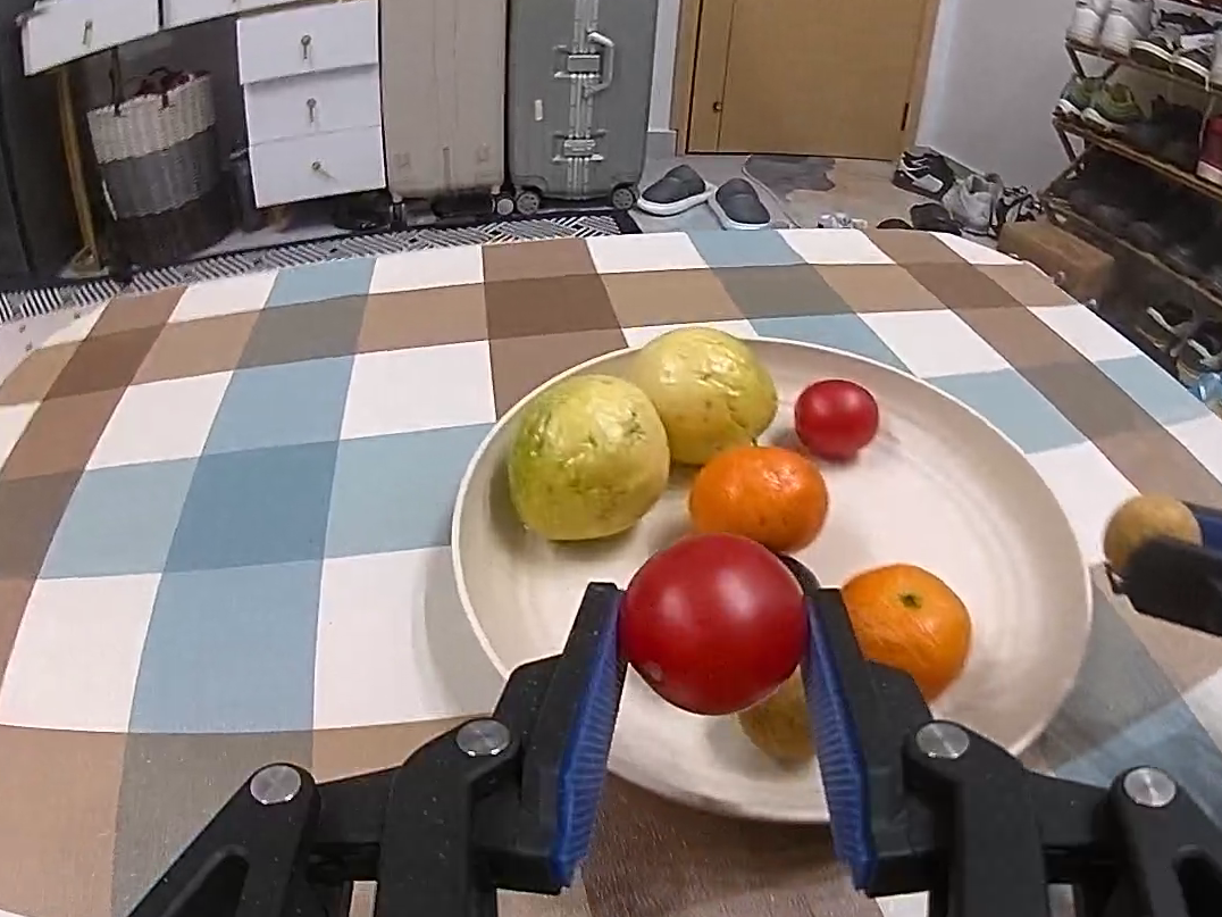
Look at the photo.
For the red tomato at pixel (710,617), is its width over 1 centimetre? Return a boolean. True
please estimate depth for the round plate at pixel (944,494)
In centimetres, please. That's 25.4 centimetres.
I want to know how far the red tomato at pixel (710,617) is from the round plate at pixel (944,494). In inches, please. About 6.8 inches, straight-line.
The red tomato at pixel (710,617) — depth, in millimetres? 105 millimetres.
